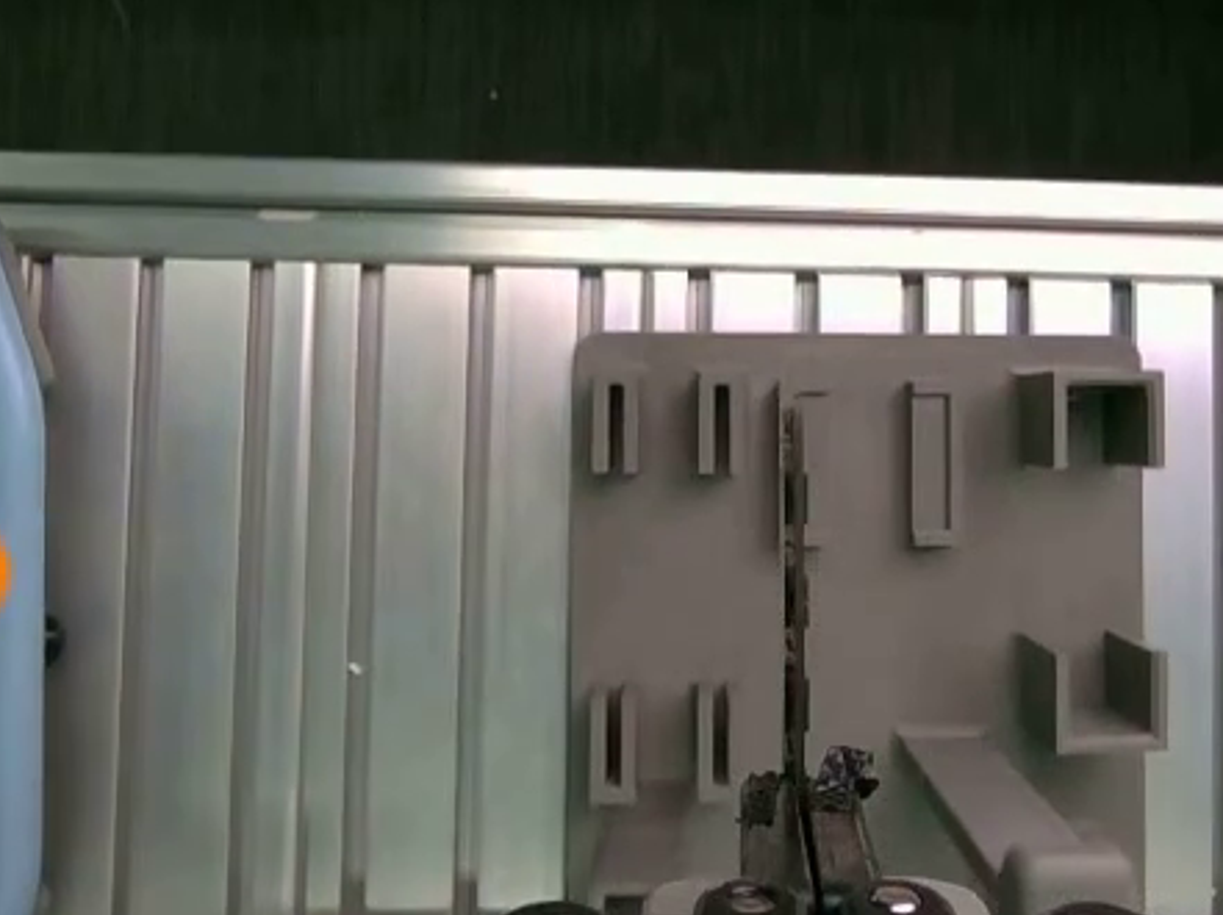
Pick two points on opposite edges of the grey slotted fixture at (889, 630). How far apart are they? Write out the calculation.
True size ≈ 20.5 cm
Endpoints: (571, 628), (1137, 633)
Apparent size = √((1137 - 571)² + (633 - 628)²) = 566 px
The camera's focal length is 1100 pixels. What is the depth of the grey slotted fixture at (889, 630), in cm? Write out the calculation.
Depth = focal length × true size / apparent size = 1100 × 20.5 / 566 = 39.8 cm
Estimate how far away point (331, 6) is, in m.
1.21
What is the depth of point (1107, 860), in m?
0.26
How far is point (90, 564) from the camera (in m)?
0.39
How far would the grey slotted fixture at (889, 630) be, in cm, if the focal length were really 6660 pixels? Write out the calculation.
Depth = focal length × true size / apparent size = 6660 × 20.5 / 566 = 241.2 cm
